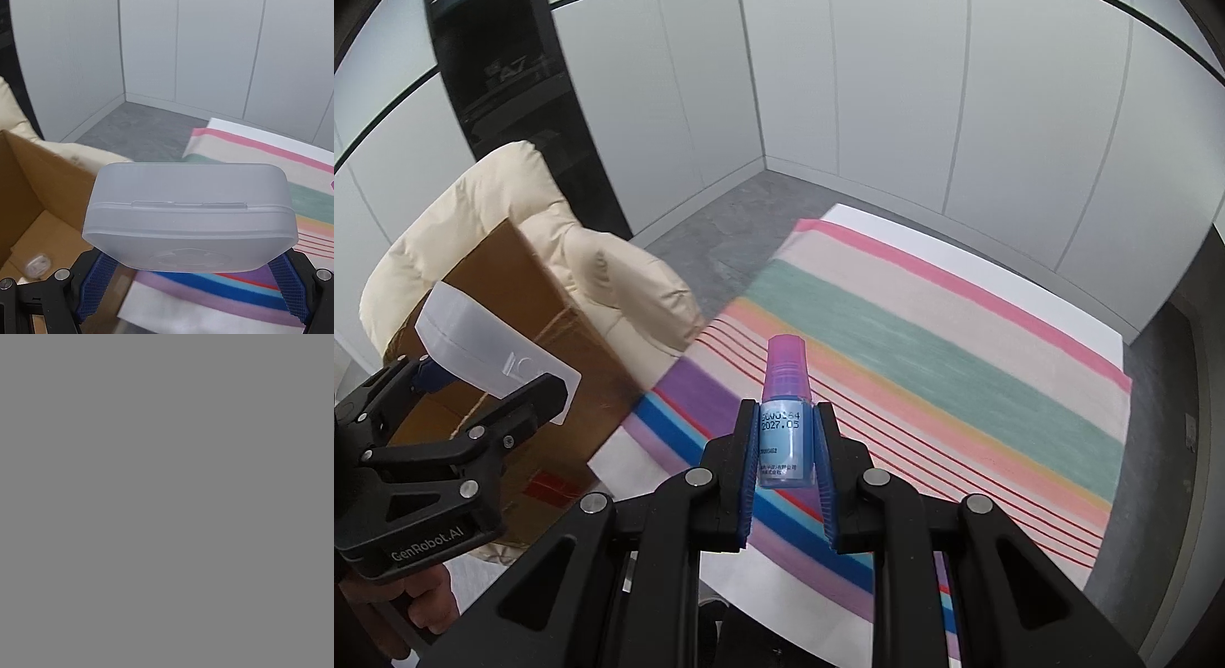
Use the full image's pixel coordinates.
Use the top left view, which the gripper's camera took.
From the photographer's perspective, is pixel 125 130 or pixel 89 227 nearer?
pixel 89 227

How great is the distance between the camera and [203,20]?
97.8 centimetres

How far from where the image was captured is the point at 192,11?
3.162ft

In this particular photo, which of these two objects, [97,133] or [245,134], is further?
[97,133]

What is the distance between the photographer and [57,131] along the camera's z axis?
1.134m

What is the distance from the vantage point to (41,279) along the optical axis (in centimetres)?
31.6

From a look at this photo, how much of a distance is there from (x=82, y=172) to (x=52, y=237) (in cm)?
24.7

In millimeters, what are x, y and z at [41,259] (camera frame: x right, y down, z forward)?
(-242, 169, 334)

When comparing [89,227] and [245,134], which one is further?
[245,134]

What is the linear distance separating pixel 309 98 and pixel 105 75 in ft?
4.161

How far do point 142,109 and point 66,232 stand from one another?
1.259 m

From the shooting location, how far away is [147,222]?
68 mm

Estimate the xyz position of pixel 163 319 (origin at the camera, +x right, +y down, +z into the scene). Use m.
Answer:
(-0.012, 0.216, 0.255)

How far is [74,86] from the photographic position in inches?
44.25

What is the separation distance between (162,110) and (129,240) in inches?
58.88

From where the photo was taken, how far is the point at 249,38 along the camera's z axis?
0.931 meters

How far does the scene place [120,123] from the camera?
1.413m

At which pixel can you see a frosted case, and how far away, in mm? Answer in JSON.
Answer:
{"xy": [190, 217], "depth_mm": 67}
